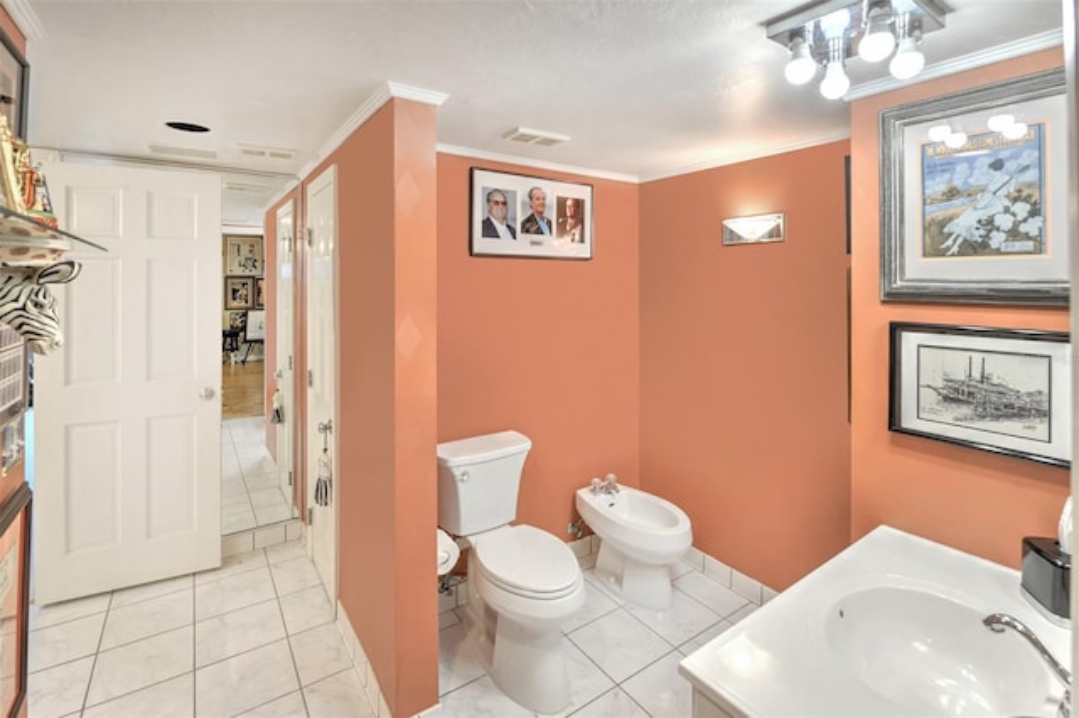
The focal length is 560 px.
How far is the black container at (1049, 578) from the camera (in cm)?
134.0
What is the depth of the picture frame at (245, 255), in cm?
303.3
